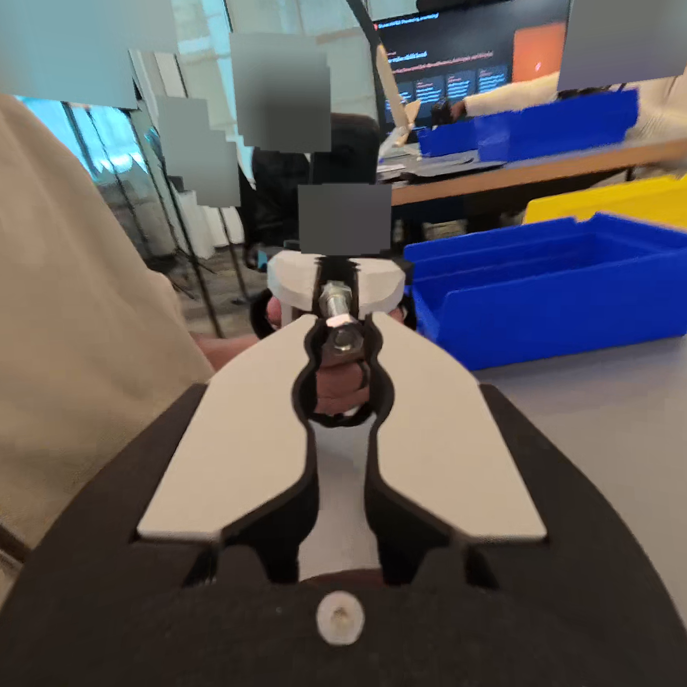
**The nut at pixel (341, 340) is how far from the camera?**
14 centimeters

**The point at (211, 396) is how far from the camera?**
9 centimeters

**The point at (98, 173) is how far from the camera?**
401 centimeters

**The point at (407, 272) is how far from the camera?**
21 centimeters

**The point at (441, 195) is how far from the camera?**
77 centimeters

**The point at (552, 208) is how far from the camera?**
71 centimeters

